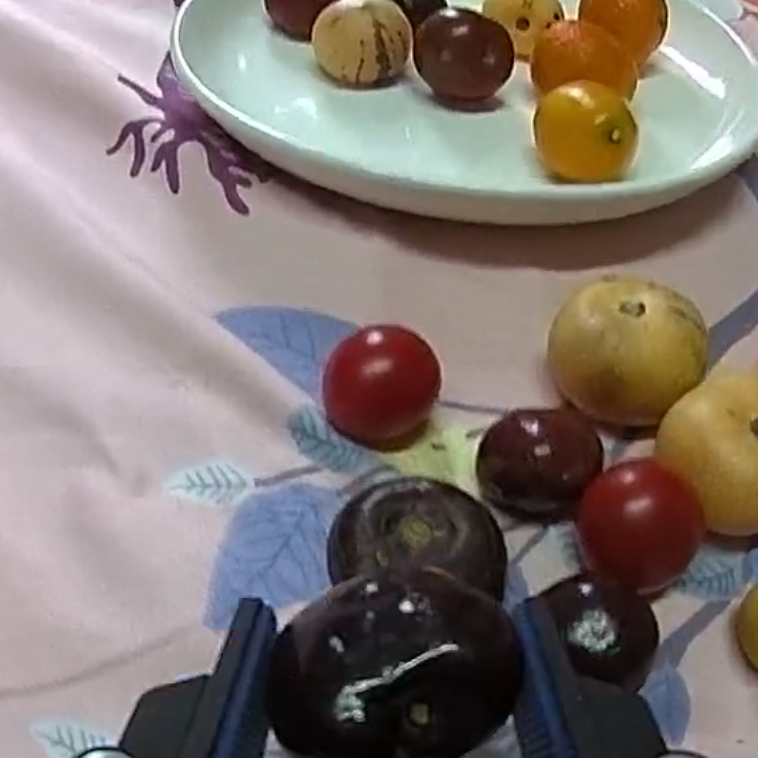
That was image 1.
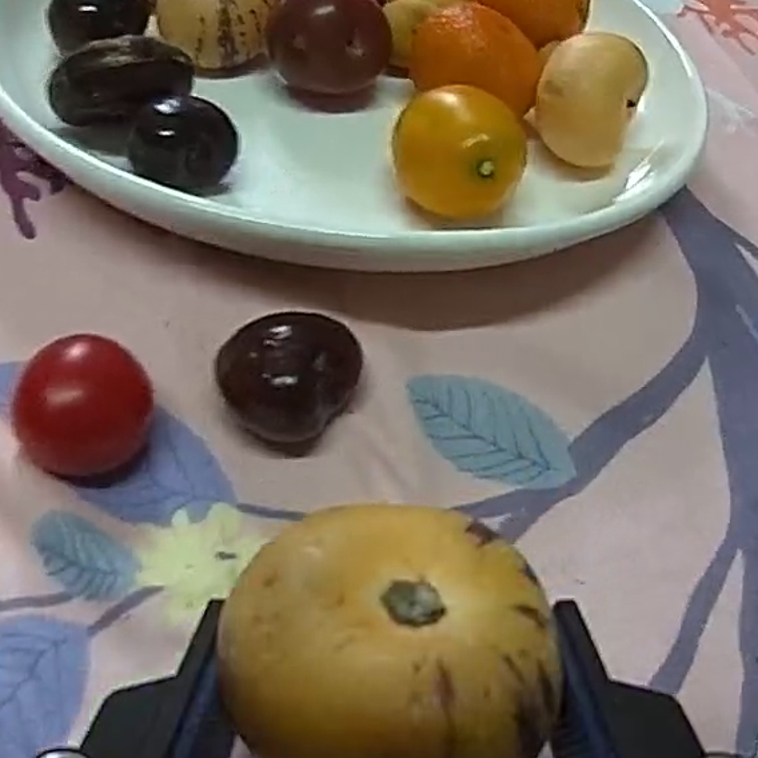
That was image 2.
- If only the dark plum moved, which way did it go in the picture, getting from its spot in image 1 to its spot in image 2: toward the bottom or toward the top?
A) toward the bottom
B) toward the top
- B
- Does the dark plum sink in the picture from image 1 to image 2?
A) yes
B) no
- B
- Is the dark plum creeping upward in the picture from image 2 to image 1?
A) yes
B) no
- B
